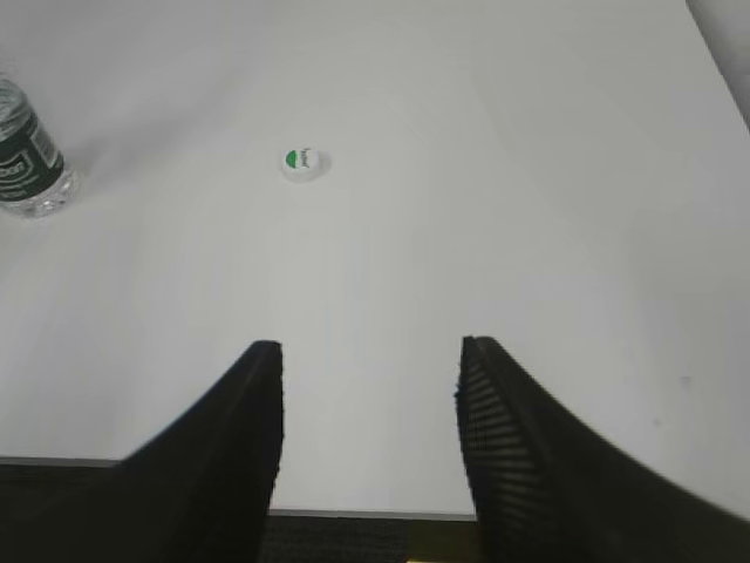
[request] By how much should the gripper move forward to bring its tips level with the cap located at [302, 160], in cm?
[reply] 35.5
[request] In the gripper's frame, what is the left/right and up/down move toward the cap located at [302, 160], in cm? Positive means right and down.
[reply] [-4.9, 4.5]
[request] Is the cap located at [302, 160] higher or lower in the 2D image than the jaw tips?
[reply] higher
